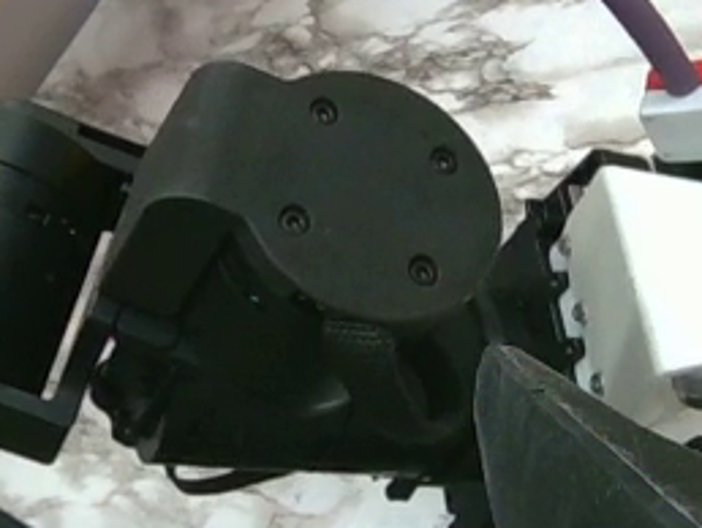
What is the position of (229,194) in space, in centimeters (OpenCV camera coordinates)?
(-2.3, -1.3, 19.9)

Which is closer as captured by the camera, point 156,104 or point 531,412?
point 531,412

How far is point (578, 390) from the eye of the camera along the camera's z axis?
12.8 cm

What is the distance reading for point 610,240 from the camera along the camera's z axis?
0.253 meters

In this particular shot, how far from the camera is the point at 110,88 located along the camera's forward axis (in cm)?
94.8

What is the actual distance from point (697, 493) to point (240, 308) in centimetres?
13.5

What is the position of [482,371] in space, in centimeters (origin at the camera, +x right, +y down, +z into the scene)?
(1.8, 1.5, 15.4)

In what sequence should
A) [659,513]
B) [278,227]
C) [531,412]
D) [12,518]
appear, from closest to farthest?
[659,513] < [531,412] < [278,227] < [12,518]

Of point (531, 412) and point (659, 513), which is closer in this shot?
point (659, 513)

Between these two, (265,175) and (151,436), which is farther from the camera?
(151,436)

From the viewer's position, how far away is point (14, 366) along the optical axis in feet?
0.805

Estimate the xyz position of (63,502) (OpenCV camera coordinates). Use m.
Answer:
(-0.187, 0.155, 0.684)

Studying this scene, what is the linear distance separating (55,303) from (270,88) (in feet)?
0.278

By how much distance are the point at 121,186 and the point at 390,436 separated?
0.095 meters

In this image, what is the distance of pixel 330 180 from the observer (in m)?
0.209

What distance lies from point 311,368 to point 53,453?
0.078 metres

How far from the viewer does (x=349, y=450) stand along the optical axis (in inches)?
10.78

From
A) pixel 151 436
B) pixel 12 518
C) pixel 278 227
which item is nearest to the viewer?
pixel 278 227

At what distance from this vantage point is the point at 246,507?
2.009 ft

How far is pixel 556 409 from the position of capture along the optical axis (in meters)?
0.120

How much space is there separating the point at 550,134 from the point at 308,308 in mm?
479

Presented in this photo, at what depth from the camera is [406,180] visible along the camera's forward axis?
0.216 metres

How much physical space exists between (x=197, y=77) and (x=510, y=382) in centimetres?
10.8
